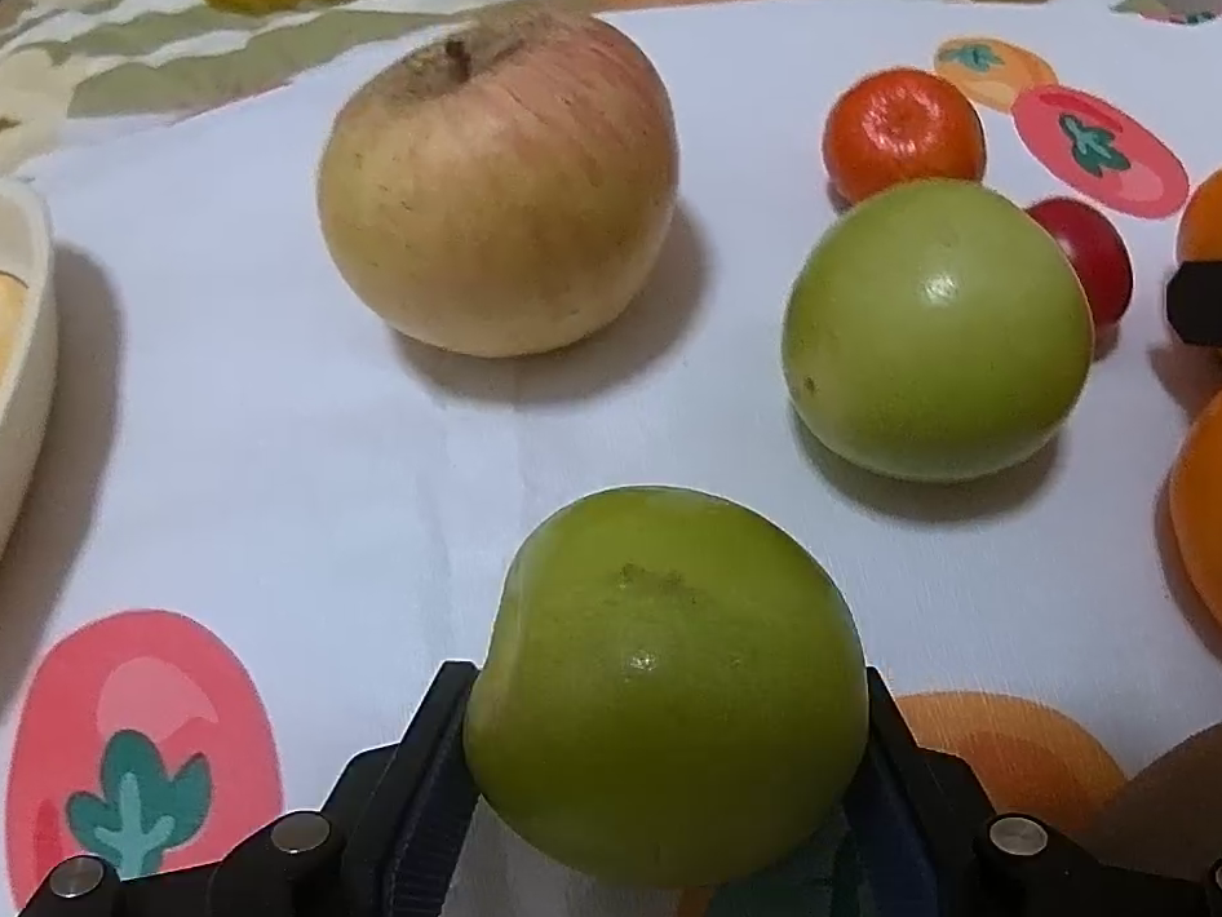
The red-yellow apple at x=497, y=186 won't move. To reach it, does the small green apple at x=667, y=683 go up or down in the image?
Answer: up
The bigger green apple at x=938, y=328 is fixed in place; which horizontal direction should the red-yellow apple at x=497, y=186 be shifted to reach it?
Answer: right
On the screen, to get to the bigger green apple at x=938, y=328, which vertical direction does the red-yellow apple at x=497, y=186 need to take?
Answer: down
